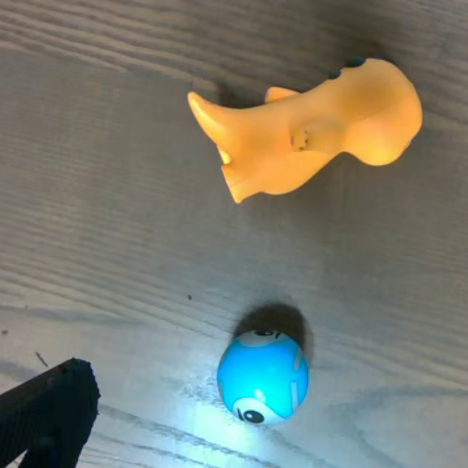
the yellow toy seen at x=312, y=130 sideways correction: 0.014 m right
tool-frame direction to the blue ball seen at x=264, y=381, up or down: Down
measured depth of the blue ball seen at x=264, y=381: 0.249 m
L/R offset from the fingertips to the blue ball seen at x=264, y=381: 0.014 m left
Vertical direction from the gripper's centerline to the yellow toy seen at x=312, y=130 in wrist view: Up
